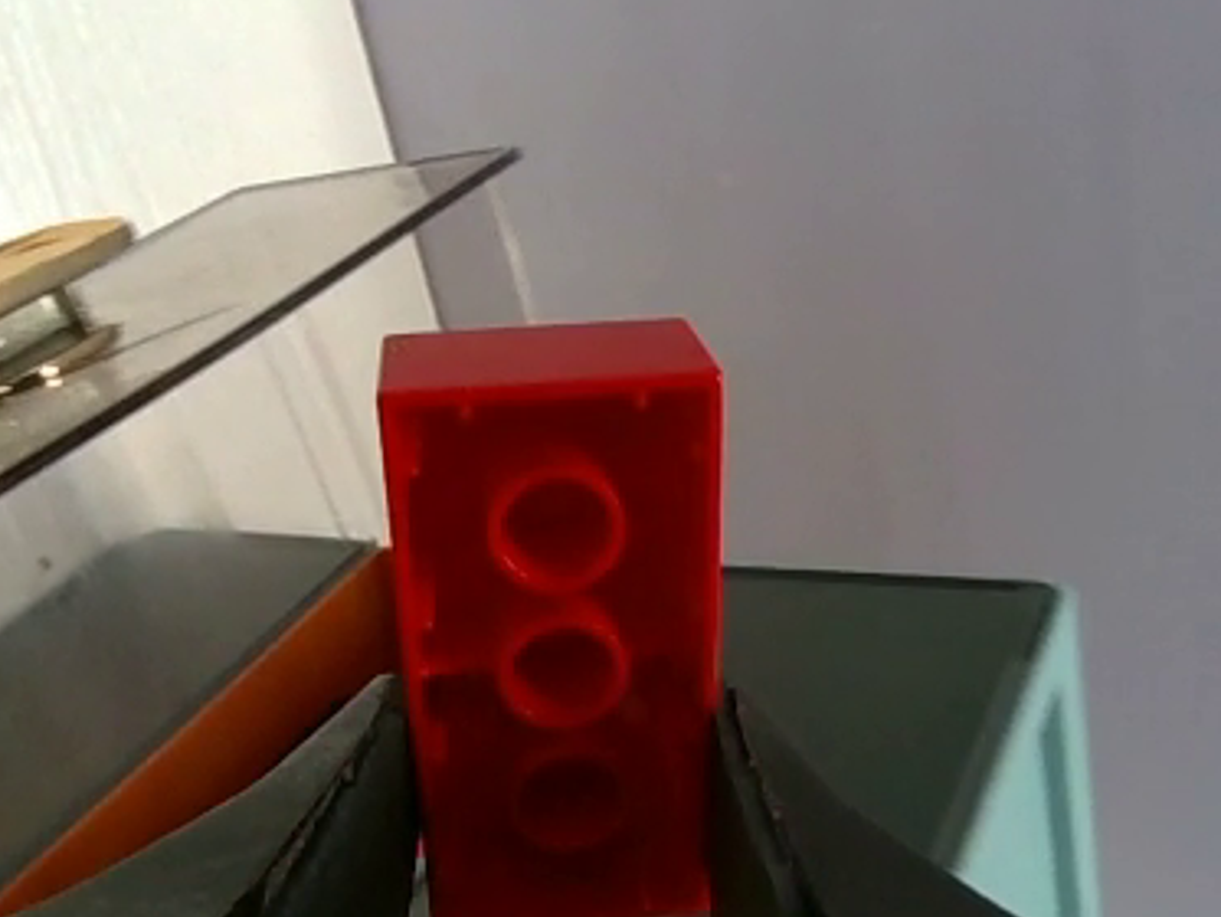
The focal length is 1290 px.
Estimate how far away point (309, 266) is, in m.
0.18
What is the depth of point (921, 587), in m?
0.22
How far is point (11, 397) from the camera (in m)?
0.16
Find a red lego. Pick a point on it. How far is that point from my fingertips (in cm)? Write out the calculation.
Where the fingertips would meet: pixel (565, 705), depth ~ 14.9 cm
Red lego: pixel (548, 447), depth ~ 11.7 cm
Ahead = object depth - fingertip depth = 11.7 - 14.9 = -3.2 cm
Right of the fingertips ~ 0.0 cm
Down from the fingertips ~ -2.7 cm
Total distance = sqrt(ahead**2 + right**2 + down**2) = sqrt((-3.2)**2 + 0.0**2 + (-2.7)**2) = 4.2 cm
